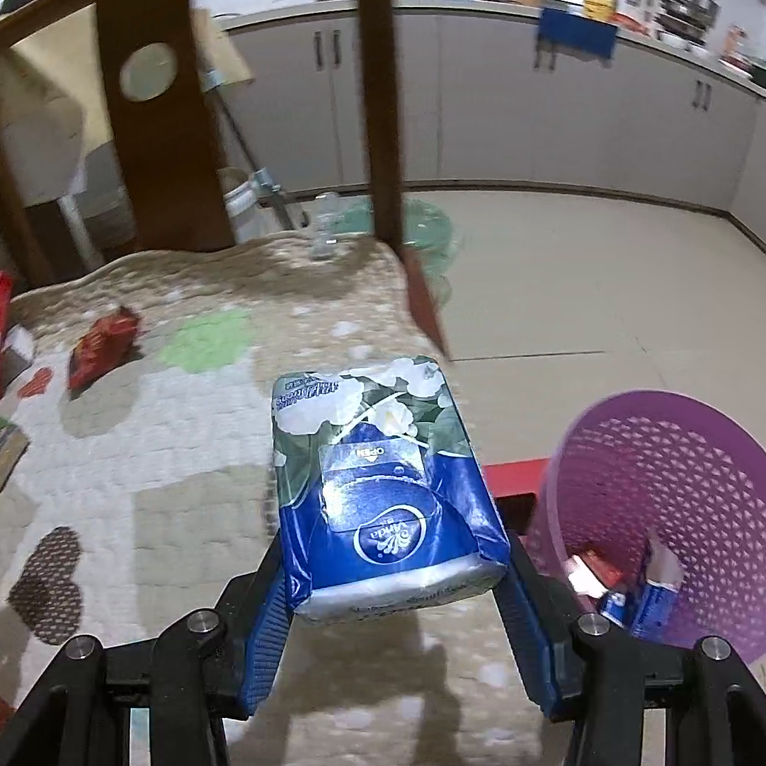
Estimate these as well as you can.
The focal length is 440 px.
> Locate the purple basket with one point.
[686, 503]
